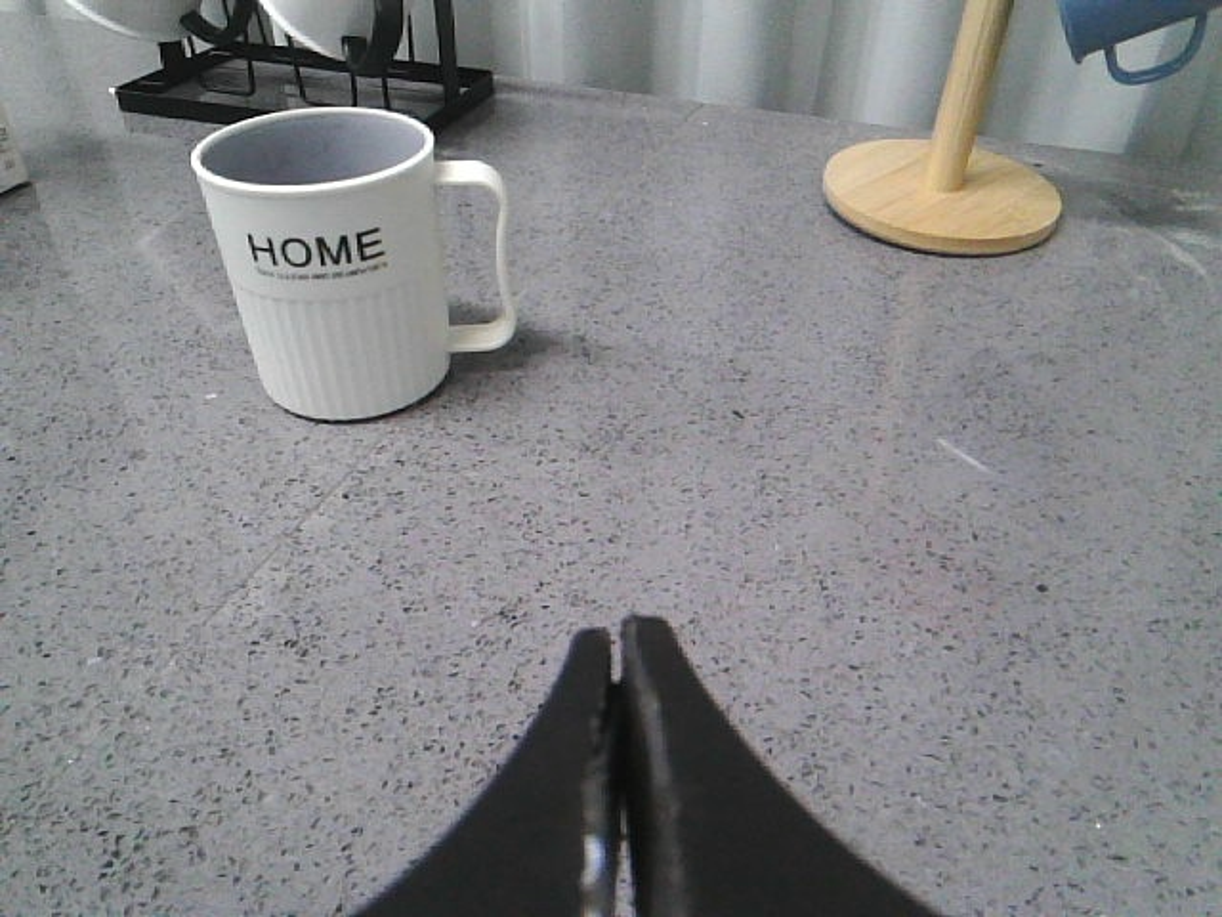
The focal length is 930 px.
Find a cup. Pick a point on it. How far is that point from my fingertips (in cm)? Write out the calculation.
Where the fingertips would meet: at (624, 692), depth ≈ 11.7 cm
Cup: at (319, 195), depth ≈ 29.6 cm
Forward = object depth - fingertip depth = 29.6 - 11.7 = 17.9 cm
Right of the fingertips ≈ -9.5 cm
Down from the fingertips ≈ -10.8 cm
Distance = √(forward² + right² + down²) = √(17.9² + (-9.5)² + (-10.8)²) = 23.0 cm
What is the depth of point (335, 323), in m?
0.33
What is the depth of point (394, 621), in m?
0.28
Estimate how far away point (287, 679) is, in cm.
26.3
